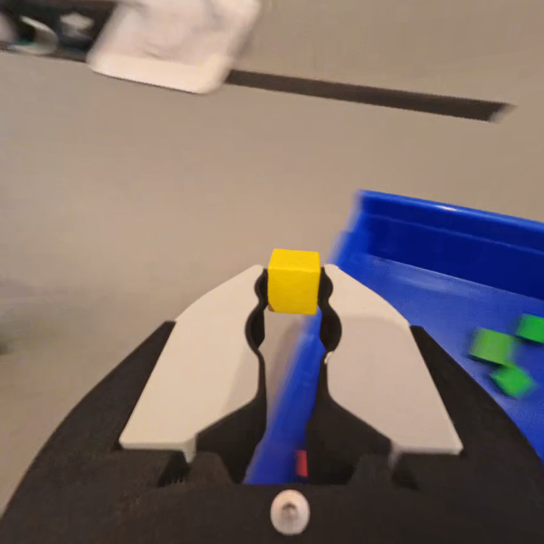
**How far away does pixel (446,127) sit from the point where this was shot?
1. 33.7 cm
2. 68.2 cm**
1.

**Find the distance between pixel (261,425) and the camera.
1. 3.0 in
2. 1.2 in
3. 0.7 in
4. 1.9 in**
1.

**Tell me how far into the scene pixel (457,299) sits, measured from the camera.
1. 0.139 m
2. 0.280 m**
2.

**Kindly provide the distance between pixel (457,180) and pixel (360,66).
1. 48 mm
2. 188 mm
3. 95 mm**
2.

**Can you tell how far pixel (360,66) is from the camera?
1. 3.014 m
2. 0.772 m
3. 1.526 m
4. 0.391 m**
4.

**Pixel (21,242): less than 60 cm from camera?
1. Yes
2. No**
1.

